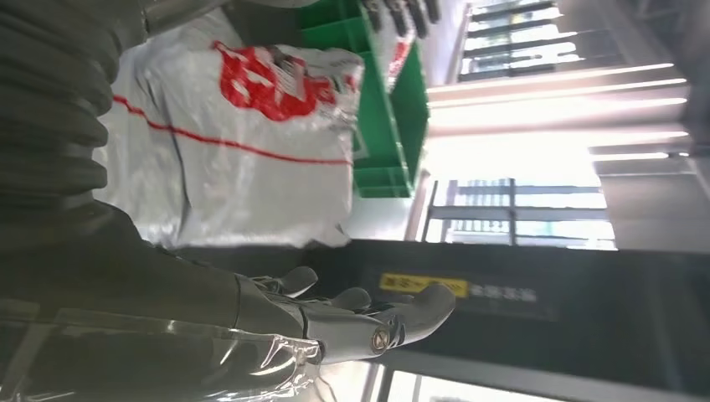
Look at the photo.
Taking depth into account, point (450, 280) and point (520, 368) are 13cm apart.
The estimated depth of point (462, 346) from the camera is 38cm.
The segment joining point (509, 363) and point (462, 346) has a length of 5cm.
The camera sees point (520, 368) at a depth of 36cm.
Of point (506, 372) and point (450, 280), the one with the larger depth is point (450, 280).
